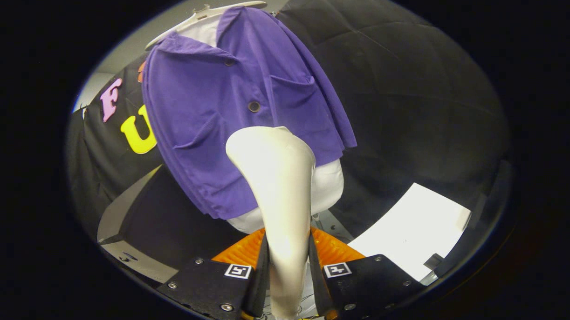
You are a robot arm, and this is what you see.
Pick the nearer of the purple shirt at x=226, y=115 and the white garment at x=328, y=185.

purple shirt

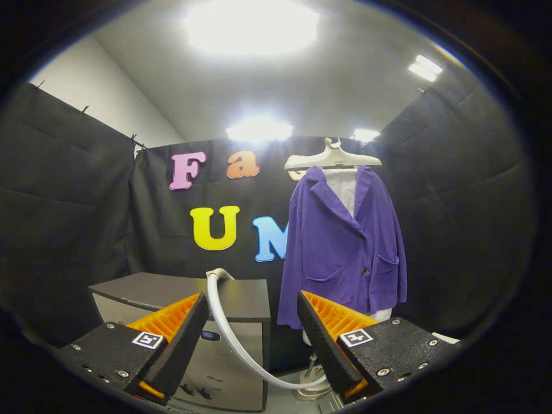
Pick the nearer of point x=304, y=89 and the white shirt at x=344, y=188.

white shirt at x=344, y=188

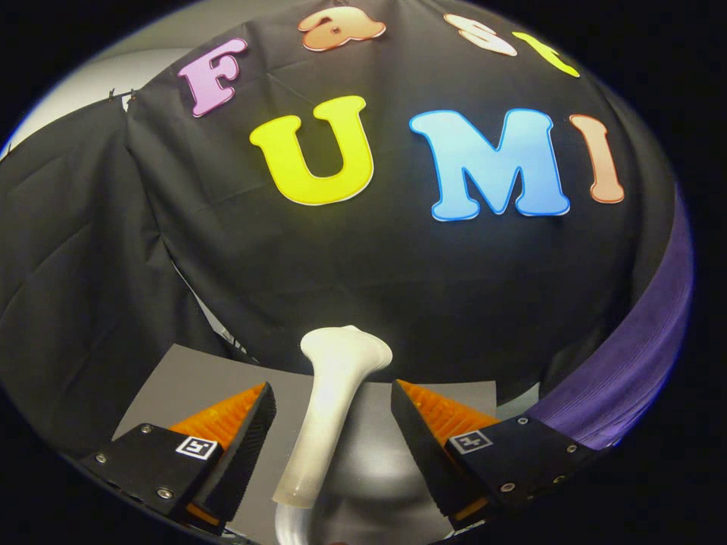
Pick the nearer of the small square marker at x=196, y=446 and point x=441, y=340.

small square marker at x=196, y=446

